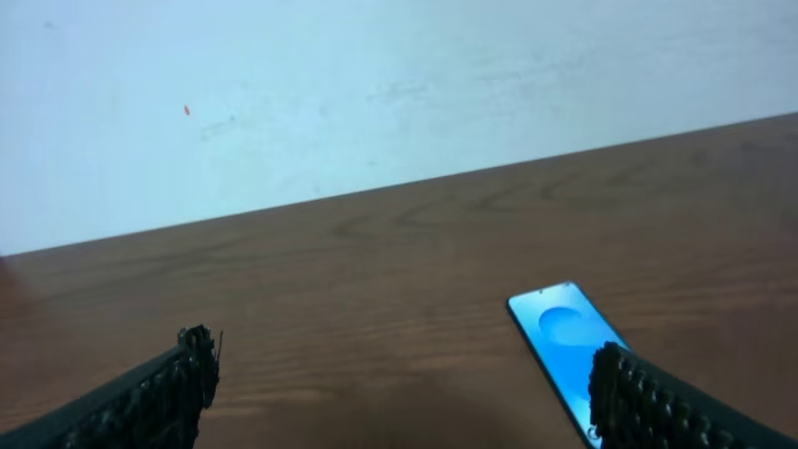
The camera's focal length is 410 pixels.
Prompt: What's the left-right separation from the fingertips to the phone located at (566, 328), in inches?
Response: Right: 5.8 in.

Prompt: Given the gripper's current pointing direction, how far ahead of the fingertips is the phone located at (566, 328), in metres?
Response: Approx. 0.214 m.

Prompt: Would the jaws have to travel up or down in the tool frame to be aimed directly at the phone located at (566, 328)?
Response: Down.

